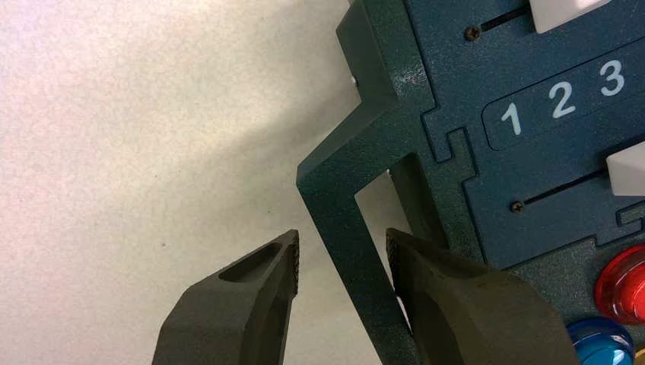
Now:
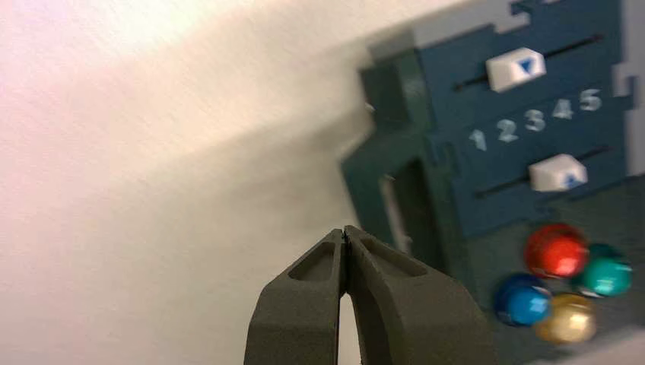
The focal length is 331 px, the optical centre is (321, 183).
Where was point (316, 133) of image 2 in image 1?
hidden
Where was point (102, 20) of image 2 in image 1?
[100, 64]
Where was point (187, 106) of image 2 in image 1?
[207, 155]
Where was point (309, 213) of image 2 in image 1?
hidden
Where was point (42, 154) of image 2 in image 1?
[54, 221]
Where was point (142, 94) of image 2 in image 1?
[155, 146]
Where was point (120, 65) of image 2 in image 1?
[126, 114]
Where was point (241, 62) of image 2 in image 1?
[267, 97]
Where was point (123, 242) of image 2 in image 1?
[151, 307]
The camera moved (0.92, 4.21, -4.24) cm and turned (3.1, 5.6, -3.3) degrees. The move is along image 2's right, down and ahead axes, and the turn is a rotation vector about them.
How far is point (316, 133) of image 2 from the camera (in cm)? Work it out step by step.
Same point in image 1: hidden, so can't triangulate
Estimated depth ≈ 23.8 cm
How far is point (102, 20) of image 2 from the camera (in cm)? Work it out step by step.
Same point in image 1: (100, 64)
Lens distortion: small
Corrected for the turn = (100, 64) rotated by (-3.1, -5.6, 3.3) degrees = (62, 62)
Shift in y = 62 − 20 = 42 px
Pixels from centre = 62 − 183 = -121 px
Depth = (focal length × move down − pixels from centre × move ahead) / shift = (331 × 4.21 − (-121) × (-4.24)) / 42 = (1393.51 − 513.04) / 42 = 880.47 / 42 = 21.0 cm
